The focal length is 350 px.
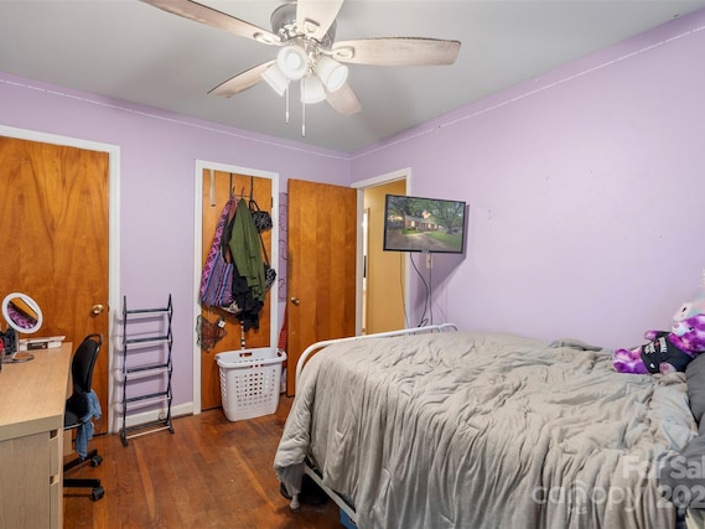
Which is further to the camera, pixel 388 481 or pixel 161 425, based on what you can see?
pixel 161 425

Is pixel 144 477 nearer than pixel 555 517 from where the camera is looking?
No

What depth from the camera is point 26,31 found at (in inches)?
72.8

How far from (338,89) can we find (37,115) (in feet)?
6.93

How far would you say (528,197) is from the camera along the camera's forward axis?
2286 millimetres

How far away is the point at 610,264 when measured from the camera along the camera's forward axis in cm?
190

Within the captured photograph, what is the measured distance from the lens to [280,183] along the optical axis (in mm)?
3408

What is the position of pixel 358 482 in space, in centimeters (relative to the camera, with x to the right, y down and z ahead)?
(3, 90, 146)

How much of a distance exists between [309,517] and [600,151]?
2.49 meters

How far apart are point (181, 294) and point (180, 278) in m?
0.13

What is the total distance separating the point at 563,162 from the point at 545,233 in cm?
43

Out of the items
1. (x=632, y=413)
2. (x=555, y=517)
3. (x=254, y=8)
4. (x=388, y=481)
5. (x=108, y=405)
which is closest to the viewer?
(x=555, y=517)

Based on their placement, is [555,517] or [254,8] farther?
[254,8]

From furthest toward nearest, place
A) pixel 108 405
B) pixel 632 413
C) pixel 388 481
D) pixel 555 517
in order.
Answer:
pixel 108 405 → pixel 388 481 → pixel 632 413 → pixel 555 517

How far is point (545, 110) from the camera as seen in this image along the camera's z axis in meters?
2.19

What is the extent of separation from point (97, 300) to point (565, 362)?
3020 mm

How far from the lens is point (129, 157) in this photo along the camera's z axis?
267cm

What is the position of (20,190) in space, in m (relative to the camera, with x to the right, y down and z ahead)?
(-2.16, -0.48, 2.30)

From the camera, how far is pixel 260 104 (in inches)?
105

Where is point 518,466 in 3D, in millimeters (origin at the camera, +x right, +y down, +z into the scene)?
(461, 560, 974)

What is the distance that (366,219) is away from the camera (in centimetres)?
479

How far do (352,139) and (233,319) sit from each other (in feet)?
6.61

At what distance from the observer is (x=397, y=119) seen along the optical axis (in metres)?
2.93
